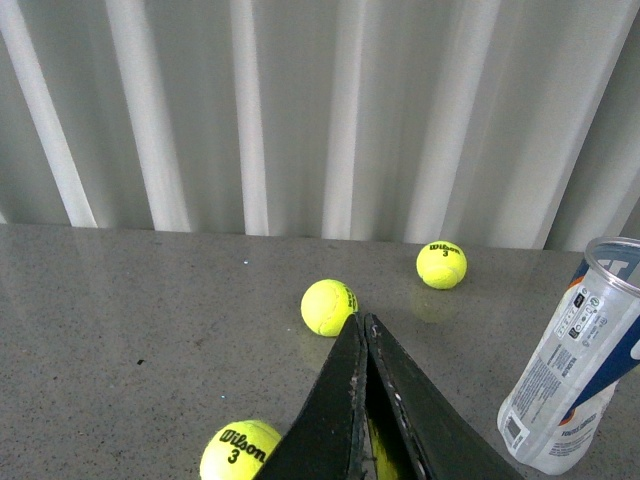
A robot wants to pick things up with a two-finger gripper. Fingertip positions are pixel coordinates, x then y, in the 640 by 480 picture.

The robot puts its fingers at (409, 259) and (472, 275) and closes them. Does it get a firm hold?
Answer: Yes

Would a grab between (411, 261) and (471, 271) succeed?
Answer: Yes

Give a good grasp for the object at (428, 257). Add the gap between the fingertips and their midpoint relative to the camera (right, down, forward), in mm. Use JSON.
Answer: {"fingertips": [[410, 262], [471, 271]], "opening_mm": 86, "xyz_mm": [174, 30, 572]}

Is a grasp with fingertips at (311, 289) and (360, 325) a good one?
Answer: Yes

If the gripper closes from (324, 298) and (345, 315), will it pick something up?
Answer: No

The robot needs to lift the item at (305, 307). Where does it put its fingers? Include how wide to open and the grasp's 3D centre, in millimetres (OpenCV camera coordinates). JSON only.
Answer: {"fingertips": [[293, 305], [365, 312]], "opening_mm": 86, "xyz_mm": [12, 76, 478]}

